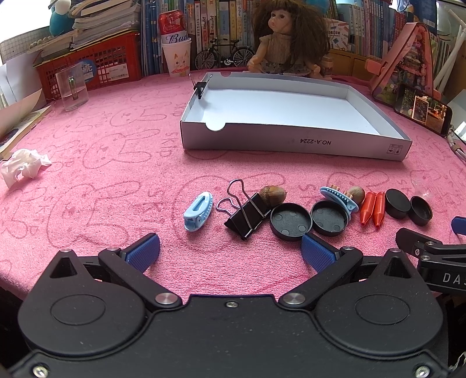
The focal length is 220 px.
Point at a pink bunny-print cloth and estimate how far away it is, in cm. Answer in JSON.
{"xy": [122, 179], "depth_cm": 20.6}
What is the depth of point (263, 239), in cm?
15.8
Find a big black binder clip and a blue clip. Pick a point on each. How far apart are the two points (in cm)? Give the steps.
Big black binder clip: pixel (250, 214), depth ≈ 16.2 cm
Blue clip: pixel (196, 214), depth ≈ 15.4 cm
Gap across the image ≈ 3.9 cm
Depth gap = 16.2 − 15.4 = 0.8 cm
Total distance = √(gap across the image² + depth gap²) = √(3.9² + 0.8²) = 4.0 cm
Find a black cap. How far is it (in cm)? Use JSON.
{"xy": [397, 202], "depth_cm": 16.9}
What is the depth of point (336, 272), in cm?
7.2
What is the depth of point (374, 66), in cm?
40.1
